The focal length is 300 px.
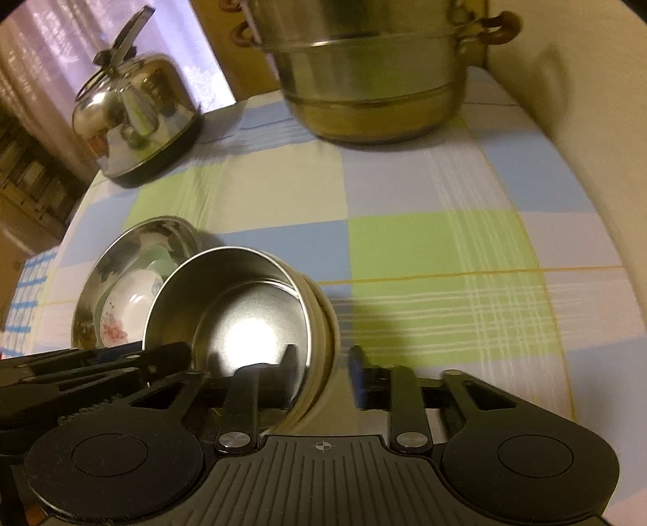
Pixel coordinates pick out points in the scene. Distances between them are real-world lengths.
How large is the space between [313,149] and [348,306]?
0.224 metres

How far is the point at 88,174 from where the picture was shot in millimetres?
1567

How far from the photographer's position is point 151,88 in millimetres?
333

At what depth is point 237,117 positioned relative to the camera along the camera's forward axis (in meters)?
0.474

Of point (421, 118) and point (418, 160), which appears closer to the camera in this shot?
point (421, 118)

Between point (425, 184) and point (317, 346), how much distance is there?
0.791 ft

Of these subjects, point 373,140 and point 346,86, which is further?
point 373,140

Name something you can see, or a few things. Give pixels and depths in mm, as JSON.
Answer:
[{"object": "shiny steel kettle", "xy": [137, 121], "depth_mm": 330}, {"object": "wide steel dish", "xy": [134, 239], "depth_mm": 323}, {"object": "tall stacked steamer pot", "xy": [372, 81], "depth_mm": 253}, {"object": "white floral bowl", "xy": [129, 307], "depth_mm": 299}]

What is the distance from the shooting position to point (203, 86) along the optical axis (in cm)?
47.7

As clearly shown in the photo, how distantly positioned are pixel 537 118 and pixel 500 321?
13.37 inches

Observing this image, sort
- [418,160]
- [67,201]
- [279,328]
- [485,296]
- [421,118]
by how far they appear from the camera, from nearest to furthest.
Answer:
[279,328] < [485,296] < [421,118] < [418,160] < [67,201]

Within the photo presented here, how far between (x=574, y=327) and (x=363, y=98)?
0.297m

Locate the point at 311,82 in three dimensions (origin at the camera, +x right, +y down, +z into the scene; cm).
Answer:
(-1.1, -21.2, 27.6)

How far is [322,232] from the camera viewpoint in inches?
11.57

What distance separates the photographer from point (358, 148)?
1.139 feet

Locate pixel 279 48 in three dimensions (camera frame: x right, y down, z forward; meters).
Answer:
(-0.046, -0.249, 0.255)

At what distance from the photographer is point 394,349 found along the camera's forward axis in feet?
0.730

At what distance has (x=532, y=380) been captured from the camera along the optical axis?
18.1cm
